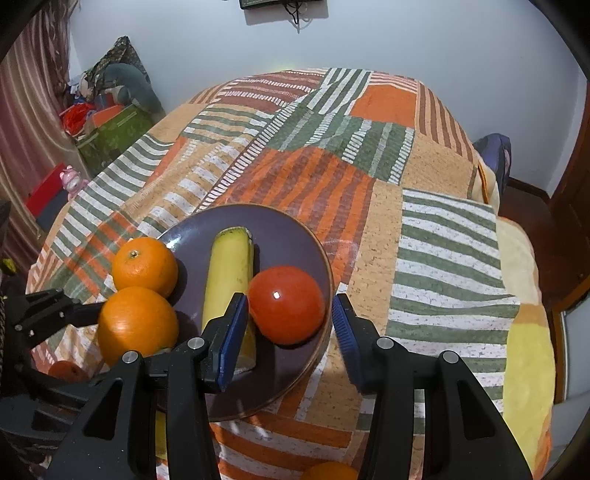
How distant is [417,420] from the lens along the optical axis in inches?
3.91

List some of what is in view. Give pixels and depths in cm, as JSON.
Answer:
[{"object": "tomato", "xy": [287, 305], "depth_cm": 11.8}]

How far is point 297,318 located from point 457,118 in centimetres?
142.9

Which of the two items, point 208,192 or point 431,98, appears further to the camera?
point 431,98

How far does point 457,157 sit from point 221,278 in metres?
0.373

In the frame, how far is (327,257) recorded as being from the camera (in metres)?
0.185

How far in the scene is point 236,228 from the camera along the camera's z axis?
0.594 feet

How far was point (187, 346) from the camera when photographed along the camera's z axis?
0.072 metres

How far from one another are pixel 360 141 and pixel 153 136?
378 mm

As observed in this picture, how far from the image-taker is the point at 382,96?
0.359m

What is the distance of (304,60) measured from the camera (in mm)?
875

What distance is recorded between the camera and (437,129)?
308 millimetres

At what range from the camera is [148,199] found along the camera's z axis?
27.4cm

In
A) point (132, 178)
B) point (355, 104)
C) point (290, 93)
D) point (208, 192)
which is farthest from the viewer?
point (290, 93)

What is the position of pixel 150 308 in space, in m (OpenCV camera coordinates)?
(-0.083, 0.038, 0.116)

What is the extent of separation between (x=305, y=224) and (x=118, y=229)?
251mm

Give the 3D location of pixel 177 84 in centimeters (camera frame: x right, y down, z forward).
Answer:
(-70.0, -100.6, 104.3)

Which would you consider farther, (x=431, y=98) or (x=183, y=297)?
(x=431, y=98)
